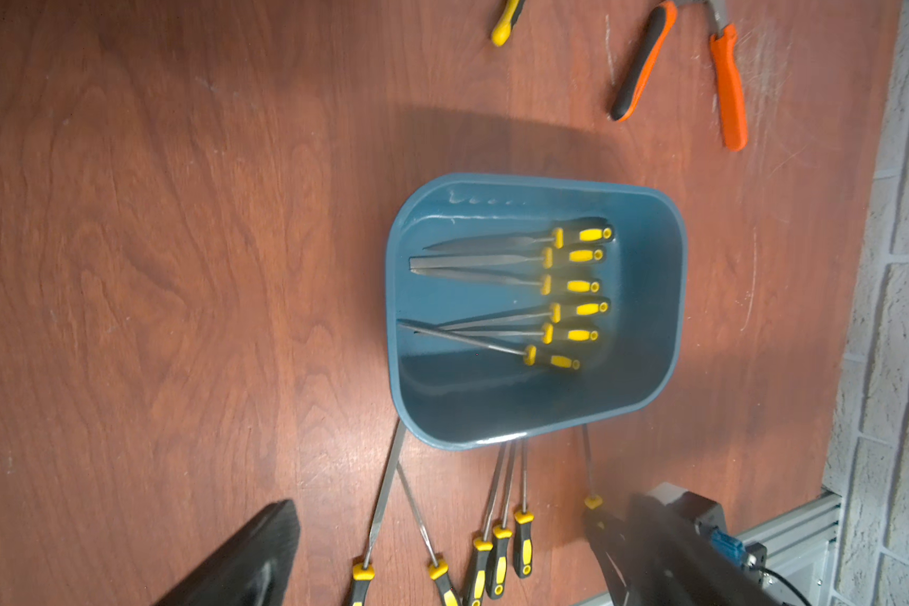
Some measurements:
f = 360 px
Please say if the storage box at (650, 313) is on the left or right of the tool. right
In gripper-forward terms, how far away is the storage box at (650, 313) from the tips? (Unit: cm) A rough figure will do. Leave out the unit. 22
